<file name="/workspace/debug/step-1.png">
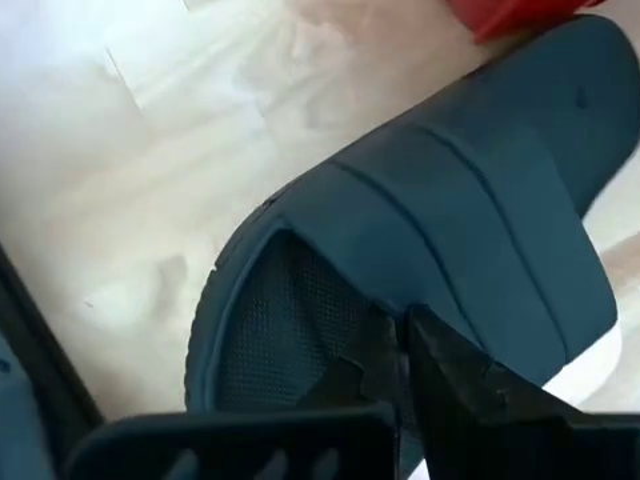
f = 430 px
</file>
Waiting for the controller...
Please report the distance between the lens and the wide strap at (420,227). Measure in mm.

117 millimetres

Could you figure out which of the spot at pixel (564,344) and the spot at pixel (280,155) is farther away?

The spot at pixel (280,155)

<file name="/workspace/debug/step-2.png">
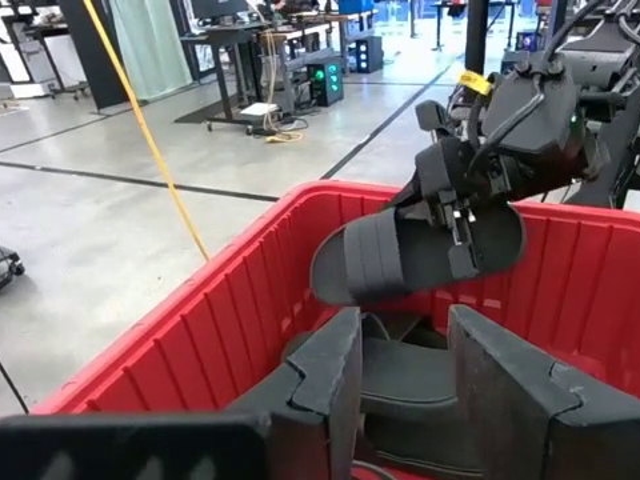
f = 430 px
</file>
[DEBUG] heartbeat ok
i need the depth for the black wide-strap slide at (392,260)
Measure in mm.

434 millimetres

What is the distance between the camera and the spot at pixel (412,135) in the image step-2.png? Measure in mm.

3711 millimetres

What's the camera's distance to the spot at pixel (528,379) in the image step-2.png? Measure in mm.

65 millimetres

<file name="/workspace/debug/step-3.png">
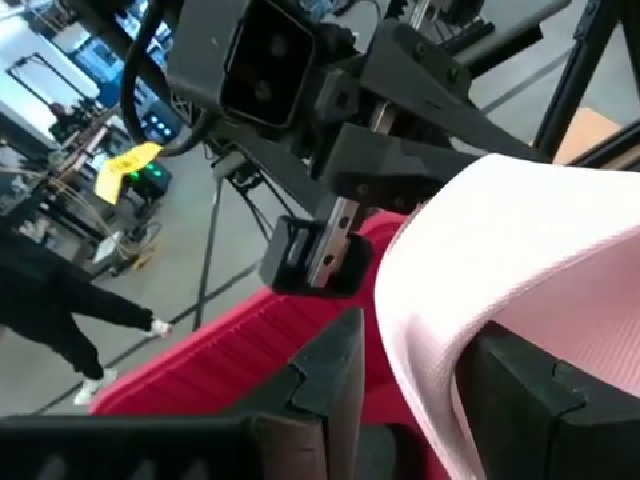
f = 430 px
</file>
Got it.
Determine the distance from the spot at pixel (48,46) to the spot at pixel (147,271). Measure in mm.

2806 millimetres

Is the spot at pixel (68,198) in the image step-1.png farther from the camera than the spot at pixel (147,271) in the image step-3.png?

No

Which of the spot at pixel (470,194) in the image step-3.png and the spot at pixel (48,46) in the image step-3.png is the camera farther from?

The spot at pixel (48,46) in the image step-3.png

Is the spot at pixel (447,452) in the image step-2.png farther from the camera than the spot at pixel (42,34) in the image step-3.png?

No

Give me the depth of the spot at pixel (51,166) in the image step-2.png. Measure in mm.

3809 millimetres

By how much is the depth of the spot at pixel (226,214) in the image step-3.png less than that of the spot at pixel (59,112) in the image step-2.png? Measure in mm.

1924 millimetres

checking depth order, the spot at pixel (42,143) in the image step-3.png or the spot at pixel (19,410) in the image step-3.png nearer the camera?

The spot at pixel (19,410) in the image step-3.png

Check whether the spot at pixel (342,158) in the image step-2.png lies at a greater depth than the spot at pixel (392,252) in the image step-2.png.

Yes

